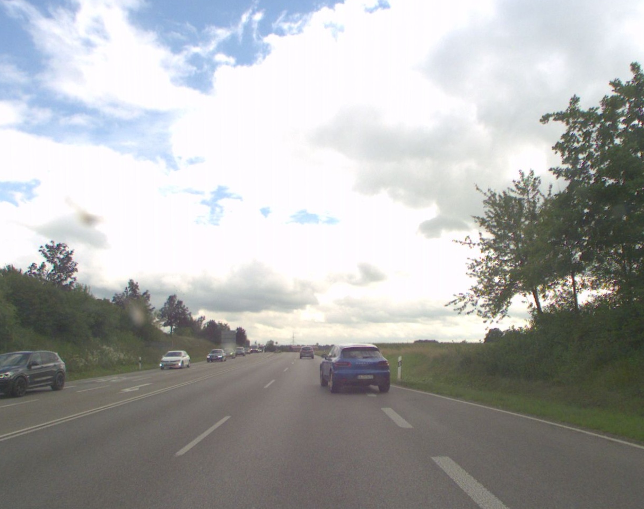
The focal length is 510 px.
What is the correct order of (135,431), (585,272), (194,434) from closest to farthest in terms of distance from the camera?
1. (194,434)
2. (135,431)
3. (585,272)

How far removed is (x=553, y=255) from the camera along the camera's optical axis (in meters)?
18.6

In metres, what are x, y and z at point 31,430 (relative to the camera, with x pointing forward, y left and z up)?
(9.72, 5.80, -3.43)

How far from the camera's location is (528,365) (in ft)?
58.6

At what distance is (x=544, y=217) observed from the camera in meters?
18.4

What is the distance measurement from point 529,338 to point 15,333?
30.8m

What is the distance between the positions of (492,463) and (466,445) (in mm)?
1059

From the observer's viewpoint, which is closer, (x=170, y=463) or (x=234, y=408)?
(x=170, y=463)

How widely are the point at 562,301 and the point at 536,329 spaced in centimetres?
188

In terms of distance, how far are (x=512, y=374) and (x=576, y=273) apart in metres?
4.23

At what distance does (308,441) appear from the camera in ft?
25.5

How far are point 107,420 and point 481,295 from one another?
17.9m

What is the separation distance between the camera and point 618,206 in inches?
657

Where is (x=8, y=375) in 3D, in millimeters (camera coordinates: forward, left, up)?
(17812, 11248, -4288)

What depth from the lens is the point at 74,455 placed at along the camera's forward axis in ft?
23.4

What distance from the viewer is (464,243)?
2313 cm

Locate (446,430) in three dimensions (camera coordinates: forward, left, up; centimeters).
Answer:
(856, -215, -300)

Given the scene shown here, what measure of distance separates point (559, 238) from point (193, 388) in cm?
1472

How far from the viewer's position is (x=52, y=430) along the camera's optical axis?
9.59 m

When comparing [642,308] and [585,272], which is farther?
[585,272]

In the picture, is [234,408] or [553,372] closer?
[234,408]

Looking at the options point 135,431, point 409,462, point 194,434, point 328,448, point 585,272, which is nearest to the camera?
point 409,462

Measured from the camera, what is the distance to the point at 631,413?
1177cm
